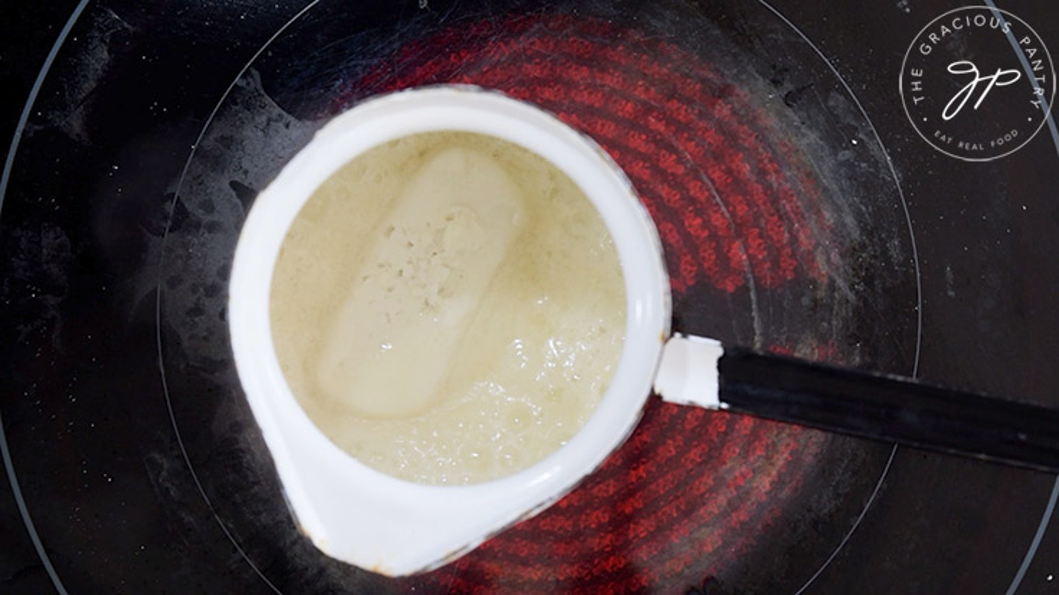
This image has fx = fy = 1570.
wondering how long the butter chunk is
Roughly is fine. 3 inches
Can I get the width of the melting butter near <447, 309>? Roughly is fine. 4 inches
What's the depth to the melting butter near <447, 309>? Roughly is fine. 16 inches
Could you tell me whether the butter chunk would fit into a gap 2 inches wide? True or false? true
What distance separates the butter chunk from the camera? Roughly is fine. 16 inches
